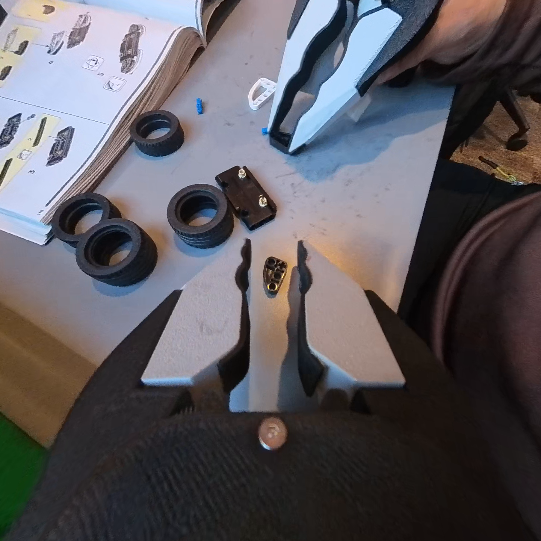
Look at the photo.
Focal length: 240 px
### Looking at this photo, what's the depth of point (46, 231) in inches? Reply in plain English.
7.1in, roughly.

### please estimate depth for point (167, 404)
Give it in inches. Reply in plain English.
Maybe 2.4in.

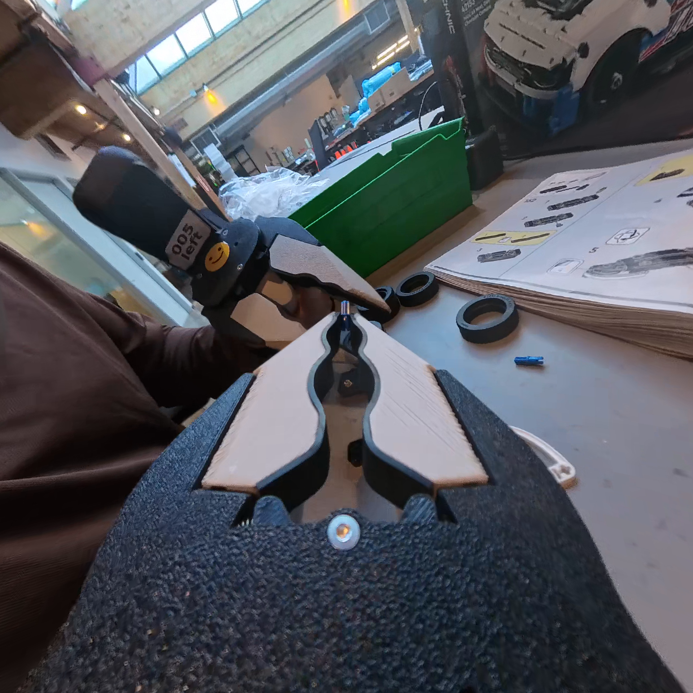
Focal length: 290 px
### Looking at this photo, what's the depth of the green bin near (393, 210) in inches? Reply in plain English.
14.7in, roughly.

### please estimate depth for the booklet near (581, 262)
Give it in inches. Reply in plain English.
Maybe 7.6in.

